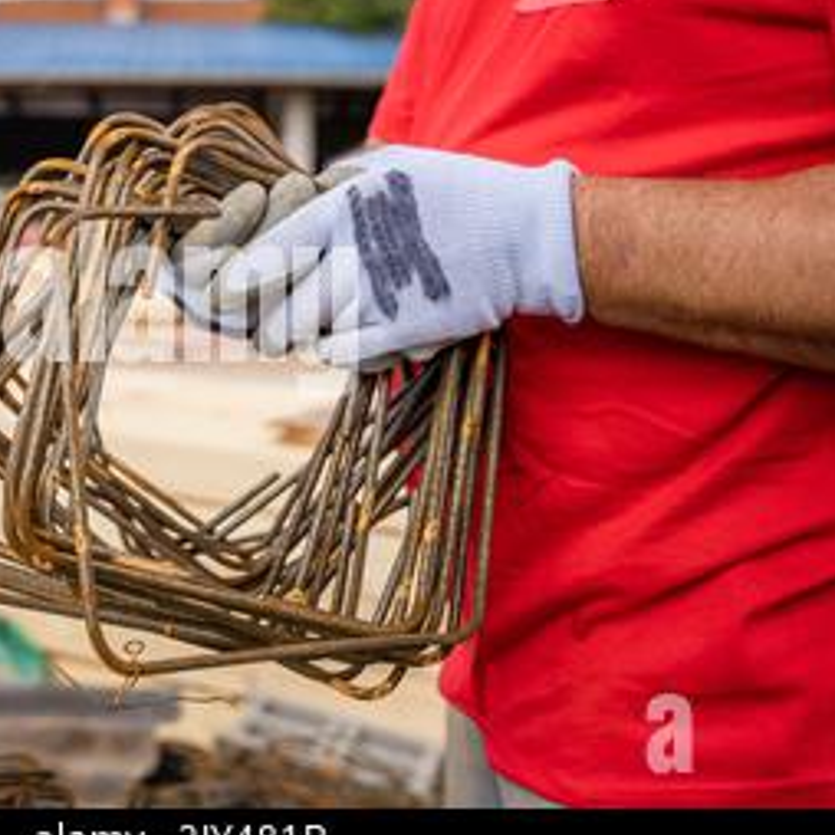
1. Give the depth of the white work glove seen at <409, 258> relative to the camera. [cm]
It's roughly 92.1 cm from the lens.
2. The spot at pixel <435, 189> and the white work glove seen at <409, 258>: distance in cm?
Just about 3.7 cm.
3. Next, the distance between the spot at pixel <659, 501> and the spot at pixel <662, 504>. [cm]
About 0.3 cm apart.
4. Distance of the spot at pixel <435, 189> from the lens in cm?
Looks like 92.4 cm.
5. Distance of the spot at pixel <662, 504> from the lens in cm?
Maybe 94.6 cm.
6. I want to know how far the spot at pixel <833, 271> is from the camera. [cm]
I'd estimate 86.9 cm.
